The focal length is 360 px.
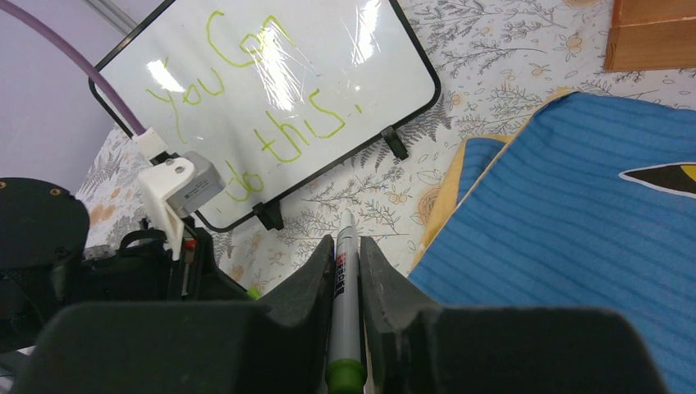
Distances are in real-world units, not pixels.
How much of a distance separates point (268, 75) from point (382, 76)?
108 mm

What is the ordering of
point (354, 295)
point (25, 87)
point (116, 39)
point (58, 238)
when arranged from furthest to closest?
point (116, 39) > point (25, 87) > point (58, 238) > point (354, 295)

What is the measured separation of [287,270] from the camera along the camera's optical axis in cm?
37.1

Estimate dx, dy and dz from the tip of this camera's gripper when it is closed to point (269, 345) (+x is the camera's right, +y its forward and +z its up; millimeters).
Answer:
(-9, -106, 0)

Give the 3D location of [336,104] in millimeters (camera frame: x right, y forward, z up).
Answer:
(-15, 340, 92)

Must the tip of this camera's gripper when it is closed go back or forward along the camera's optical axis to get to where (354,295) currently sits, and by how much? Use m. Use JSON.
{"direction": "back", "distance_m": 0.044}

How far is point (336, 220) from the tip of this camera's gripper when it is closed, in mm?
220

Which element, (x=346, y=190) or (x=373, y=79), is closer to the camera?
(x=373, y=79)

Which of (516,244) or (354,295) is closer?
(354,295)

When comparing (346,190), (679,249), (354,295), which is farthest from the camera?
(346,190)

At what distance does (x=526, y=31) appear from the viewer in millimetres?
363

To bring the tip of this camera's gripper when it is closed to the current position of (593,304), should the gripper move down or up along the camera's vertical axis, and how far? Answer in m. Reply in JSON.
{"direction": "down", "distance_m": 0.049}

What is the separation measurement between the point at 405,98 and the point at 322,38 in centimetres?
9.2

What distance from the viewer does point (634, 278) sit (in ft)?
0.735

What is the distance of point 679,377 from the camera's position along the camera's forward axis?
19.8 cm

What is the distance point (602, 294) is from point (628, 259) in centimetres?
2.8

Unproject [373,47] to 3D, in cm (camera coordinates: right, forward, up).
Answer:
(1.9, 31.6, 13.7)

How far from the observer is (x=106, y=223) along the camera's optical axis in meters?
0.586

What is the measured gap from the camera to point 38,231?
178 millimetres

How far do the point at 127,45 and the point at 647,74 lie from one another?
46.2cm

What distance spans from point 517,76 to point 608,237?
0.596 ft

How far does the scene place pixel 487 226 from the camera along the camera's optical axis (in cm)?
26.7

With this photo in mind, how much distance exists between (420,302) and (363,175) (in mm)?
302

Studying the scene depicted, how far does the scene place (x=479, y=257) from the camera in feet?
0.857

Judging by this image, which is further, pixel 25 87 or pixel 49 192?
pixel 25 87

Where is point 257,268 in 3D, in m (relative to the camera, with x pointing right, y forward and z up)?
(-0.104, 0.392, -0.074)

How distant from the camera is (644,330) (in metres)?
0.213
